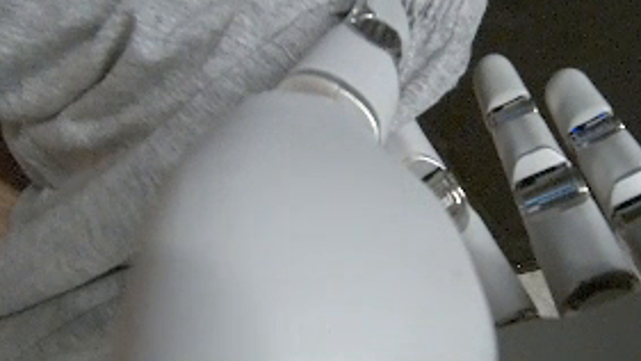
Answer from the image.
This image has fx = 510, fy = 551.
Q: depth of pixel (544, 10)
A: 463 millimetres
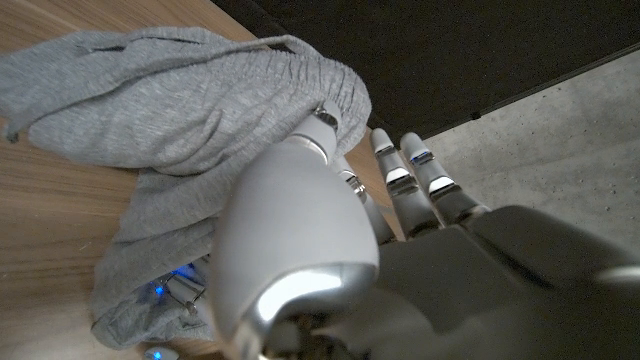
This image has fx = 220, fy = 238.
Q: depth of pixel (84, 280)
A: 189 millimetres
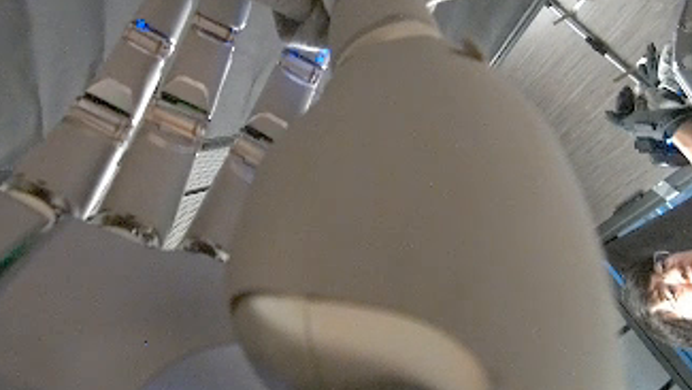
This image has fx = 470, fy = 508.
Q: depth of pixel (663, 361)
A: 1982 millimetres
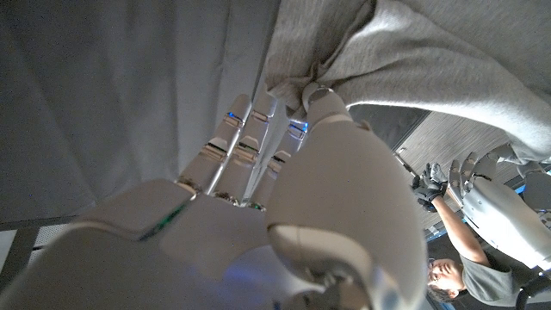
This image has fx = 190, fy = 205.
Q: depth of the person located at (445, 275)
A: 1186 millimetres
